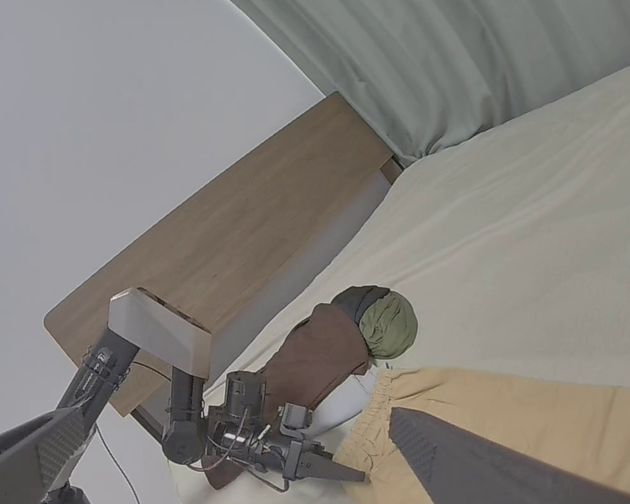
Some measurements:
Tell me how far into the scene point (236, 201) sits, measured from the camera.
~1.132 meters
From point (482, 122), how far is point (319, 330)?
~1.020 meters
Give the depth of point (107, 498) relative to the camera.
~0.773 meters
i need the depth for point (482, 122)
~1.181 meters
